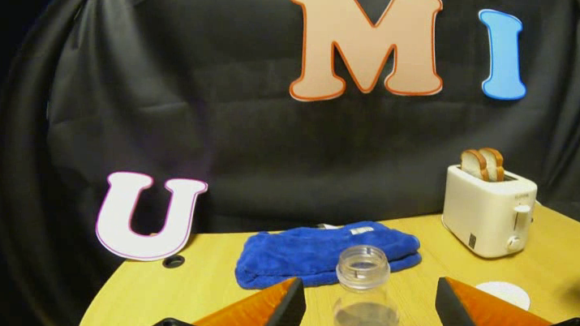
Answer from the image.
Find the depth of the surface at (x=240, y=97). 517 millimetres
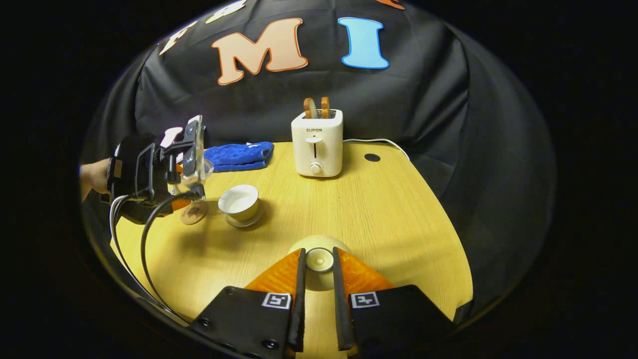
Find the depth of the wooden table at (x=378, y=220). 310 millimetres
